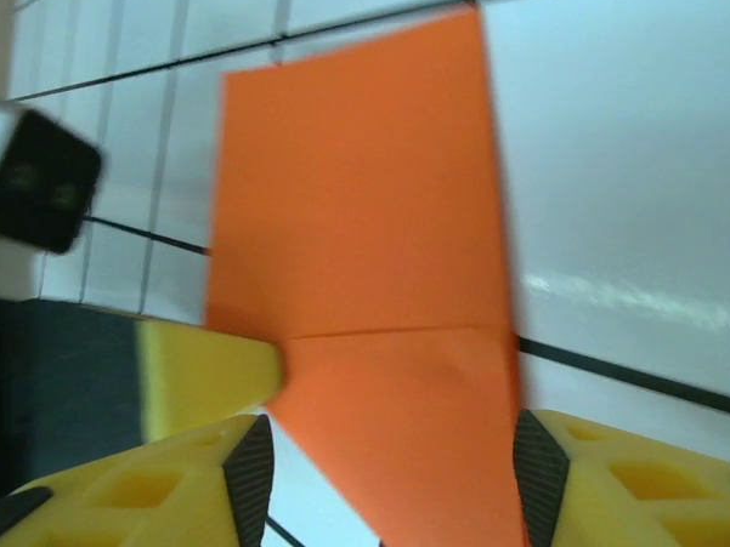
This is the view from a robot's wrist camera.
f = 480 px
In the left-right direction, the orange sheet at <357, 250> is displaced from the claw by 11 millimeters left.
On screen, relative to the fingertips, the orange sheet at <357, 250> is higher.
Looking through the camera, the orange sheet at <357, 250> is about 167 millimeters away.
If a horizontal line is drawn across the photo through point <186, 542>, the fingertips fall above it.
